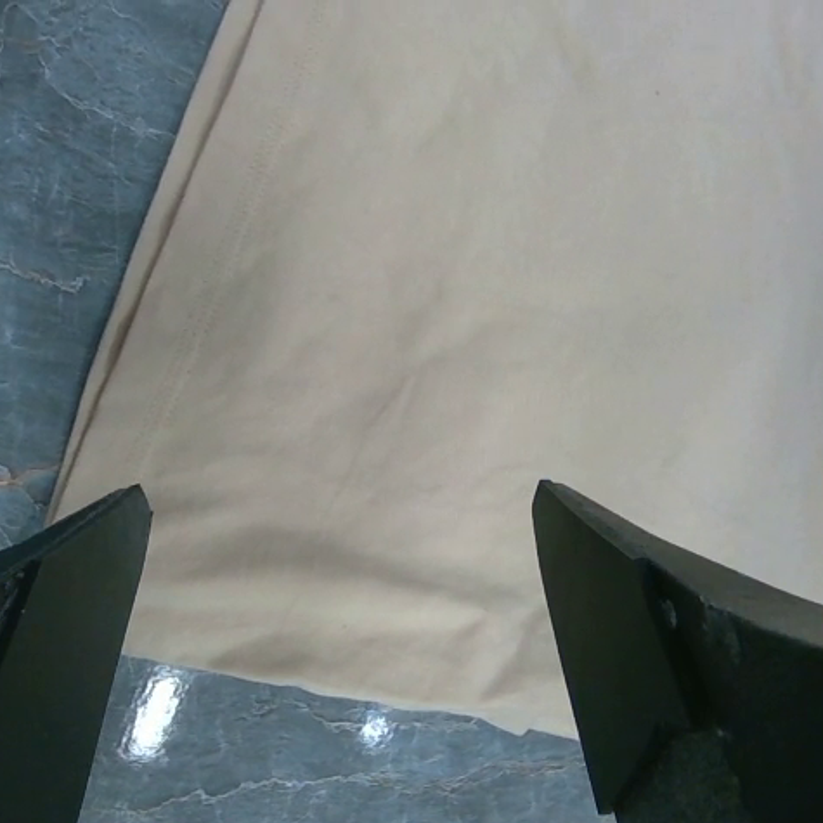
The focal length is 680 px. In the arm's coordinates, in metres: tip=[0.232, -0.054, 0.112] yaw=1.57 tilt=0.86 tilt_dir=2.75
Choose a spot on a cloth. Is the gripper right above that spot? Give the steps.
Cloth: at (468, 252)
Going straight down, the gripper lands at: (224, 443)
Error right in the image ≈ 0.100 m
Error up in the image ≈ 0.072 m
Image right, in the arm's axes = (cos(yaw), sin(yaw)) = (cos(1.57), sin(1.57)) = (0.001, 1.000)
Image up, in the arm's axes = (-sin(yaw), cos(yaw)) = (-1.000, 0.001)
Move = error right * image right + error up * image up = 0.100 * (0.001, 1.000) + 0.072 * (-1.000, 0.001) = (-0.072, 0.100) m
Target = tip + move = (0.232, -0.054) + (-0.072, 0.100) = (0.160, 0.046) m
Length of the move = sqrt((-0.072)^2 + 0.100^2) = 0.123 m
Lined up (within 0.02 m)? 0.123 >= 0.02, so no
